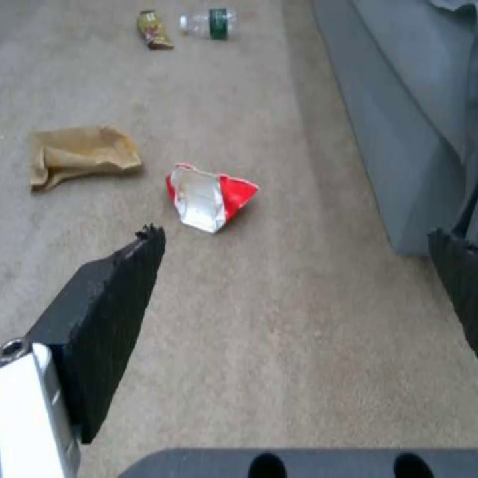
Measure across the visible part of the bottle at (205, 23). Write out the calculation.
Physical size ≈ 17.3 cm
Opposite edges: (179, 23), (236, 23)
Size in the image = 236 - 179 = 57 px
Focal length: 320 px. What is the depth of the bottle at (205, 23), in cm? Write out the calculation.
Distance from the camera = focal length × physical size / size in the image = 320 × 17.3 / 57 = 97.1 cm
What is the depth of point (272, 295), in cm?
47.4
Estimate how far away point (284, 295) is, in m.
0.48
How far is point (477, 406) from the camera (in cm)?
40.9
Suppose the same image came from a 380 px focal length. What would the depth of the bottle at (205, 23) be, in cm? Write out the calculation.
Distance from the camera = focal length × physical size / size in the image = 380 × 17.3 / 57 = 115.3 cm
